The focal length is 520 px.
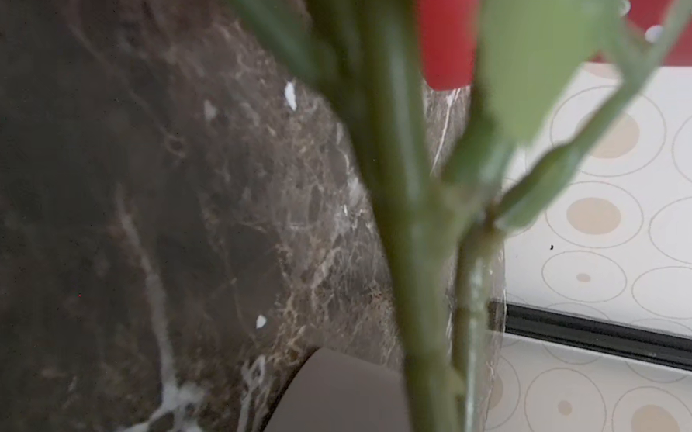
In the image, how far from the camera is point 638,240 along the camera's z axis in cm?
53.0

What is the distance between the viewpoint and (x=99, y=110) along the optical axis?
96mm

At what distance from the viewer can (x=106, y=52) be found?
0.313ft

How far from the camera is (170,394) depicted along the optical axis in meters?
0.120

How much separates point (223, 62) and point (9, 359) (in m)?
0.065

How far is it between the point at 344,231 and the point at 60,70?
10.8 cm

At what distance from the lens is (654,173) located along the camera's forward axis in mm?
459

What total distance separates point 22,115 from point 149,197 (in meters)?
0.026

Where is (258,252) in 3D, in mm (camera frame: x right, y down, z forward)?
(-21, 9, 142)

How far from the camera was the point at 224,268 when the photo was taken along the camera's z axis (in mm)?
130

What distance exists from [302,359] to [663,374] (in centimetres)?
64.7

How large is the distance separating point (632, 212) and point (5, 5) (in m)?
0.550

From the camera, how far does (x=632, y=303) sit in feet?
1.998

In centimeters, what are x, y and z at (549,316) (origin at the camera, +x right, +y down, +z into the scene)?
(28.5, 13.2, 68.6)

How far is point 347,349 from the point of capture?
0.660ft

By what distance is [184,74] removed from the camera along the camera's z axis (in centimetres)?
11.1

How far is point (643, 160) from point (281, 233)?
0.433 m

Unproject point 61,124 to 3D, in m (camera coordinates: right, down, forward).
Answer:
(-0.042, -0.013, 0.091)
